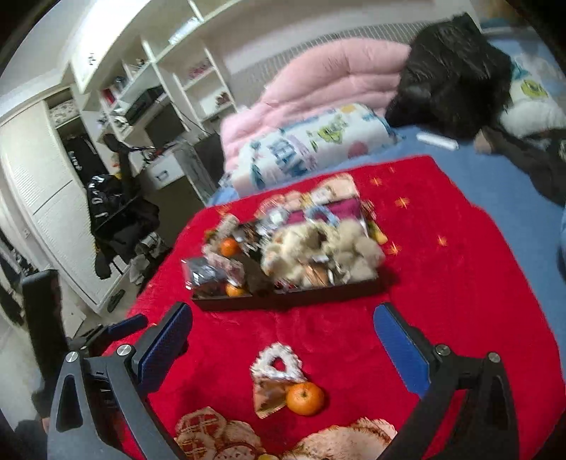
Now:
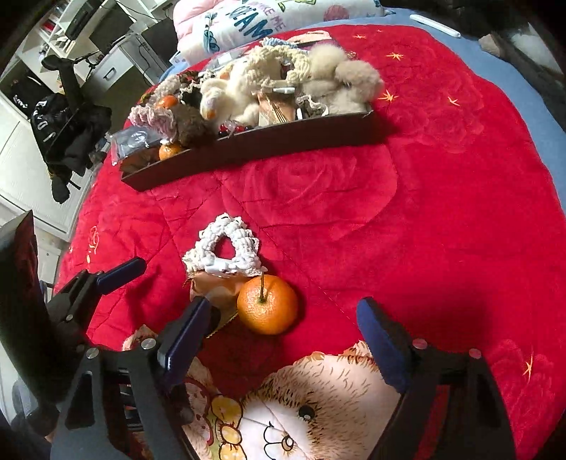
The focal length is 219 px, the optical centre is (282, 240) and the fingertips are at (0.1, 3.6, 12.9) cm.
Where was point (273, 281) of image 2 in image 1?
[311, 385]
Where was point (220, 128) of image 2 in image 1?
[277, 284]
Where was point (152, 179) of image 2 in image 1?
[217, 305]
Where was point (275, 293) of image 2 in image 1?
[311, 391]
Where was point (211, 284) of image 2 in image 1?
[272, 386]
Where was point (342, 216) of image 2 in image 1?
[356, 346]
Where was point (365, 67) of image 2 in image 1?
[373, 246]
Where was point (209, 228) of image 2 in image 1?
[268, 351]
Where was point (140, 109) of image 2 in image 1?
[217, 257]
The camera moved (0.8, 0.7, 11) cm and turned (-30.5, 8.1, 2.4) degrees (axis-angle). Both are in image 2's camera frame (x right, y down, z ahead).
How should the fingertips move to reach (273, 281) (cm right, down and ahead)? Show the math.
Same point in image 1: (311, 385)
Lens distortion: too large to triangulate
Depth by eye ≈ 13.6 cm
Right of the camera = (x - centre x) · depth / focal length = (273 - 282) · 13.6 / 219 = -0.6 cm
Down from the camera = (y - centre y) · depth / focal length = (281 - 240) · 13.6 / 219 = 2.5 cm
From the fingertips = (right, down, depth) - fingertips = (-0.6, 2.5, 13.6) - (0.1, 3.6, 12.9) = (-0.7, -1.1, 0.7) cm
Would the fingertips close on that exact spot? maybe
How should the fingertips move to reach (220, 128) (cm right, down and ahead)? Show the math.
Same point in image 1: (277, 284)
Lens distortion: too large to triangulate
Depth by eye ≈ 19.2 cm
Right of the camera ≈ -6.1 cm
Down from the camera ≈ -11.1 cm
From the fingertips = (right, down, depth) - fingertips = (-6.1, -11.1, 19.2) - (0.1, 3.6, 12.9) = (-6.2, -14.7, 6.3) cm
Would the fingertips close on that exact spot? no
